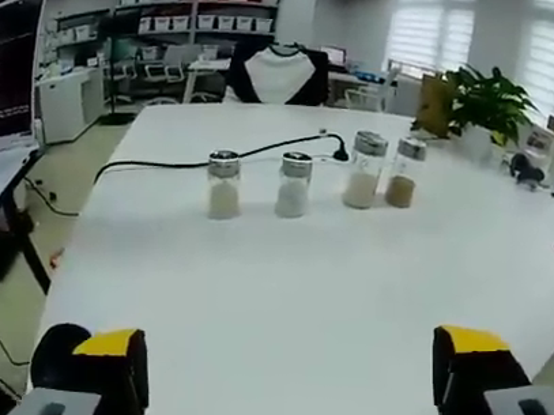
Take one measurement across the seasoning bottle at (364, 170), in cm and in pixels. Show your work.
Physical span ~ 13.2 cm
Edge pixels: (355, 208), (374, 132)
Span in the image = sqrt((374 - 355)**2 + (208 - 132)**2) = 78 px
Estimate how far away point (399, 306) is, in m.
0.304
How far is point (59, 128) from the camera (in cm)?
231.2
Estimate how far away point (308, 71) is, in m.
1.208
